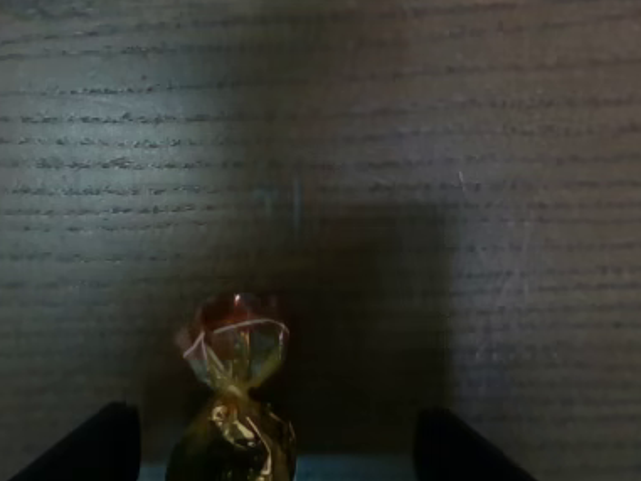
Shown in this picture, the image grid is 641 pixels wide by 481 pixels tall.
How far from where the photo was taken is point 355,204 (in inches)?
4.00

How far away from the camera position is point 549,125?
0.335ft

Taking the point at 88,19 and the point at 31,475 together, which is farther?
the point at 88,19

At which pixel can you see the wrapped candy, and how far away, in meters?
(233, 451), 0.091 meters

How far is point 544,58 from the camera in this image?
10.0 centimetres

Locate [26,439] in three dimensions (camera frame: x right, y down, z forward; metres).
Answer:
(-0.058, 0.039, 0.104)

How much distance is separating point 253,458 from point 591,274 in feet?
0.231

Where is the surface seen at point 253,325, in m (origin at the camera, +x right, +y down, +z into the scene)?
(-0.012, 0.015, 0.096)

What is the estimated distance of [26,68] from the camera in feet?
0.309

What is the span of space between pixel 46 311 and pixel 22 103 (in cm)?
3.9

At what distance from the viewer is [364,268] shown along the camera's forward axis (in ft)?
0.339

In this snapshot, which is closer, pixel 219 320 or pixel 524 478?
pixel 524 478

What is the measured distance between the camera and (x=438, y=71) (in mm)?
99

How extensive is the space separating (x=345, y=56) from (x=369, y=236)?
32 millimetres

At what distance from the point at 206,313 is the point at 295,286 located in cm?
1.7

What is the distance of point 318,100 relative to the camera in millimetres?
98

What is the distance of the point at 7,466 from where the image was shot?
0.104m
